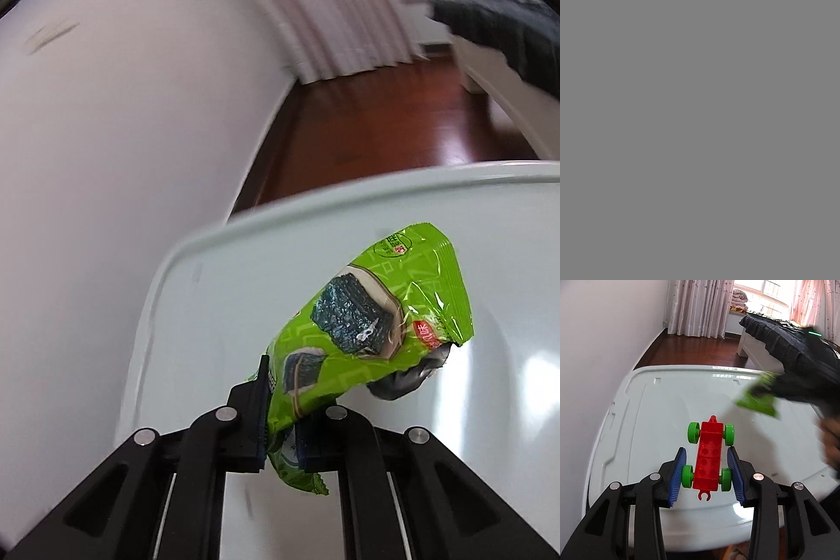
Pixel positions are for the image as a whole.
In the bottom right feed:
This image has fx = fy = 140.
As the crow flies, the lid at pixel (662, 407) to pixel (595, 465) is 0.185 metres.
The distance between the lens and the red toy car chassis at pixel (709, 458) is 0.112 metres.
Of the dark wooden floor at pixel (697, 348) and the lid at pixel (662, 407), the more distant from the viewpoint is the dark wooden floor.
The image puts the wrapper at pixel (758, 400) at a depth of 0.213 metres.
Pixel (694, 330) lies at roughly 1.577 metres from the camera.
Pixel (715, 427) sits 0.130 metres from the camera.
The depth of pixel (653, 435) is 0.247 metres.
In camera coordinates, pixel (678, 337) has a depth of 1.651 metres.
